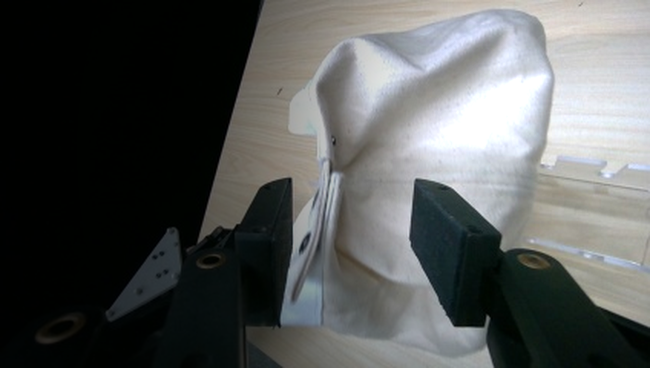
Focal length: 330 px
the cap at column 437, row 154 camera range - 6.9 inches
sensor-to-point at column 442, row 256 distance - 3.3 inches
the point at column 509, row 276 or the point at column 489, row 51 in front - the point at column 509, row 276
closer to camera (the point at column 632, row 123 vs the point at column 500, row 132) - the point at column 500, row 132
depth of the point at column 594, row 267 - 10.7 inches
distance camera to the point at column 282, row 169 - 19.8 inches
